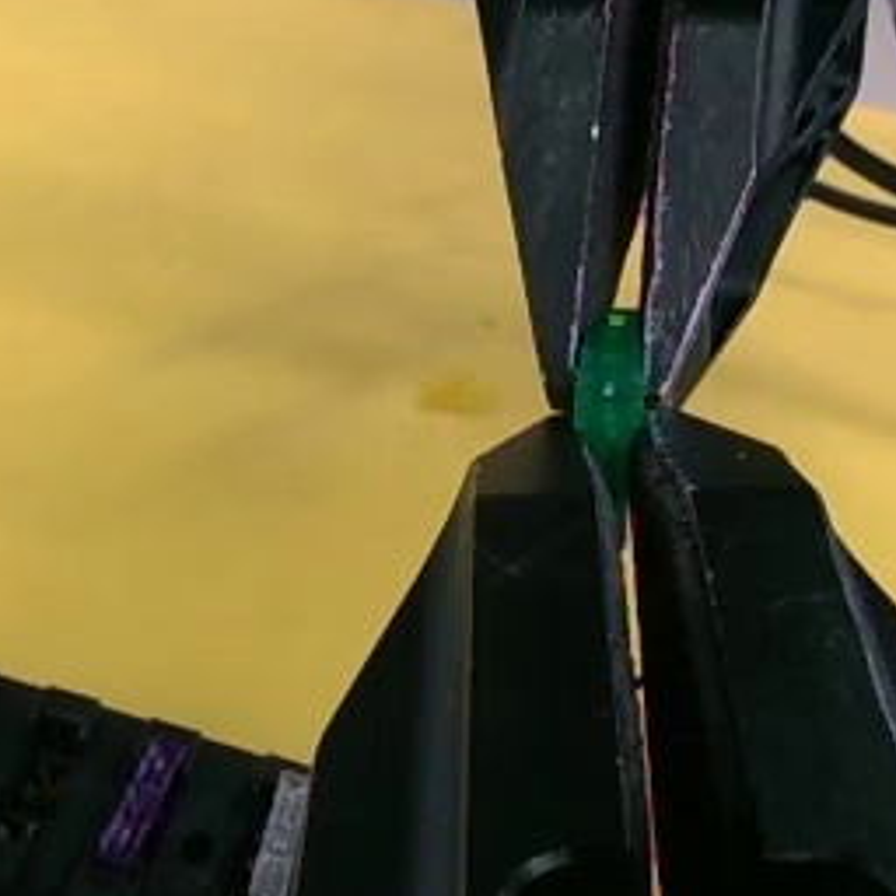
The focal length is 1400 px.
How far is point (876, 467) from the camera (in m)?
0.332
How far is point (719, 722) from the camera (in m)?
0.065
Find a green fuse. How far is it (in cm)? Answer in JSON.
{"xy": [610, 376], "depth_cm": 9.2}
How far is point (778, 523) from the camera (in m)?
0.076
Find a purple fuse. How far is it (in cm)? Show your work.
Pixel: (145, 799)
Endpoints: (113, 867), (178, 732)
Size in pixels = √((178 − 113)² + (867 − 732)²) = 150 px
True size ≈ 2.0 cm
Depth = focal length × true size ÷ size in pixels = 1400 × 2.0 ÷ 150 = 18.7 cm
